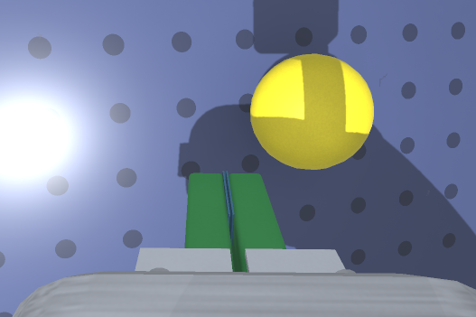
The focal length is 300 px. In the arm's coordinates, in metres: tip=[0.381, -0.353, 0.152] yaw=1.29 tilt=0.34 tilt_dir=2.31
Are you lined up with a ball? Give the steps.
Ball: pixel (312, 111)
Spot straight below the gripper: (198, 157)
Offset right in the image ≈ 0.037 m
Offset up in the image ≈ 0.030 m
Image right, in the arm's axes = (cos(yaw), sin(yaw)) = (cos(1.29), sin(1.29)) = (0.277, 0.961)
Image up, in the arm's axes = (-sin(yaw), cos(yaw)) = (-0.961, 0.277)
Move = offset right · image right + offset up · image up = 0.037 · (0.277, 0.961) + 0.030 · (-0.961, 0.277) = (-0.019, 0.044) m
New position = tip + move = (0.381, -0.353) + (-0.019, 0.044) = (0.362, -0.309) m
Length of the move = √((-0.019)² + 0.044²) = 0.048 m
Lined up (within 0.02 m)? 0.048 ≥ 0.02, so no
